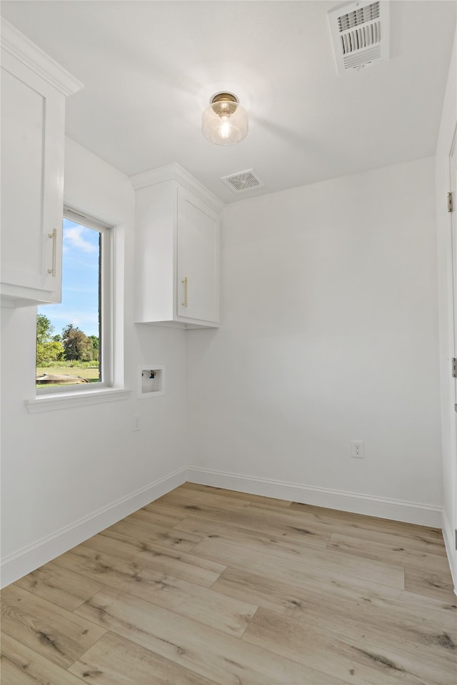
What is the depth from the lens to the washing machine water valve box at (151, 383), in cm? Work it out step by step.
Edges: (151, 366), (151, 397)
Real size parallel to the image plane ≈ 24.2 cm
Size in pixels = 397 - 366 = 31 px
Focal length ≈ 360 px
Depth = focal length · real size / size in pixels = 360 · 24.2 / 31 = 281.0 cm
